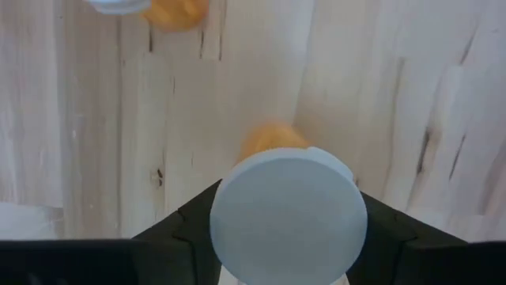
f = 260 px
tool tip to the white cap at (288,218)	1.5 inches
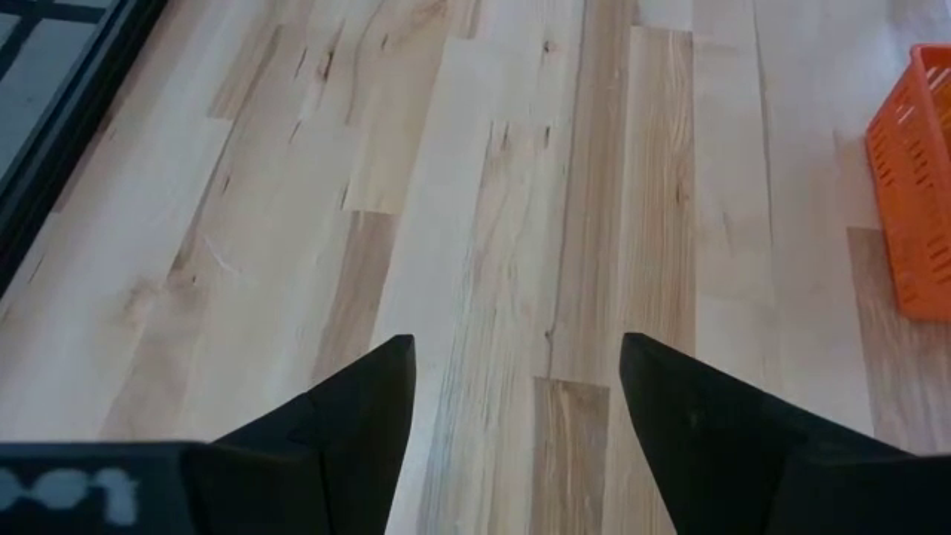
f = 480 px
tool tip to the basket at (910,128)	11.4 inches
